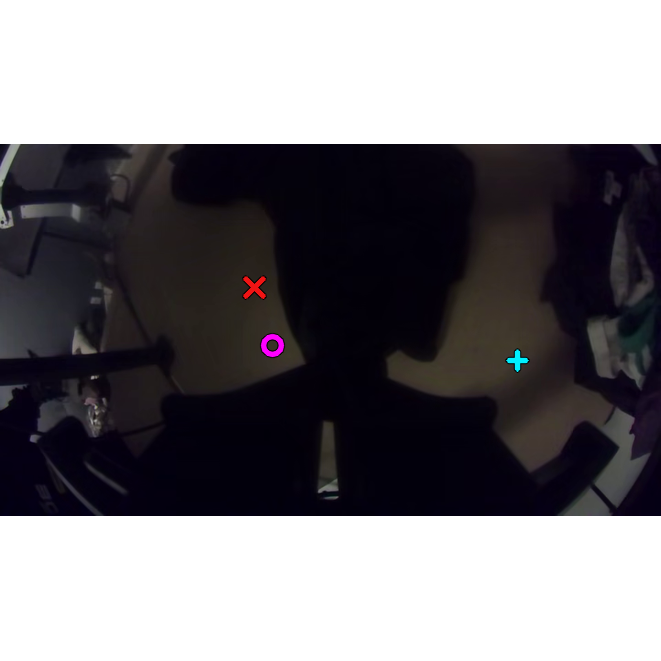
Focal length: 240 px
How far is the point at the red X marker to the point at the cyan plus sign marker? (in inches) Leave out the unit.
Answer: 11.7
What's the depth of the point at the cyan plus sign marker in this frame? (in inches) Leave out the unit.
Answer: 7.2
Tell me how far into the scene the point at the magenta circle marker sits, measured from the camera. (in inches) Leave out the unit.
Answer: 9.8
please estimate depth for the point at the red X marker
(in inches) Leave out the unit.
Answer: 10.1
